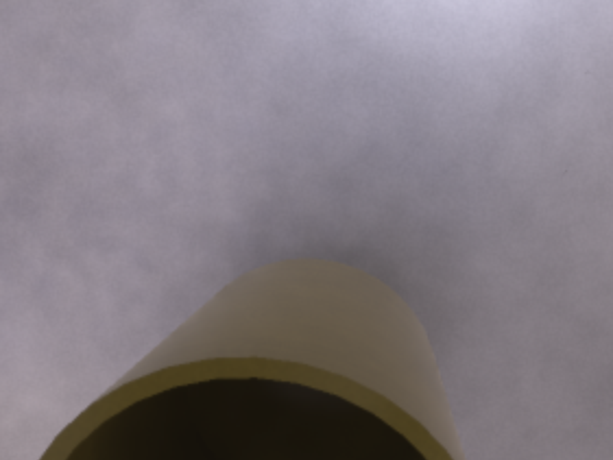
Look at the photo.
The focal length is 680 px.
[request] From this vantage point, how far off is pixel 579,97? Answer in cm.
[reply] About 17.3 centimeters
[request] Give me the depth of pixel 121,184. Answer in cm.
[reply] About 18.7 centimeters
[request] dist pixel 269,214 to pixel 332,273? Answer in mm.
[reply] About 29 millimeters
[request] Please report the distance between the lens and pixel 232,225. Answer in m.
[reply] About 0.185 meters
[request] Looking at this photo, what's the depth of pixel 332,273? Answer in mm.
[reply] About 165 millimeters
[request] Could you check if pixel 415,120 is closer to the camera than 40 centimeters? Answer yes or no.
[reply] Yes
